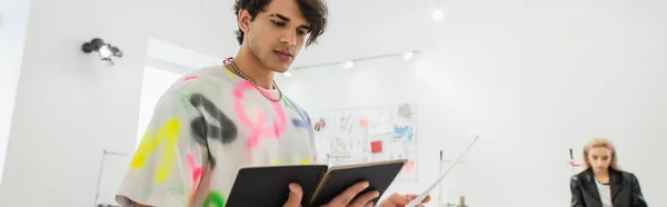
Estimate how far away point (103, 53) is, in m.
2.998
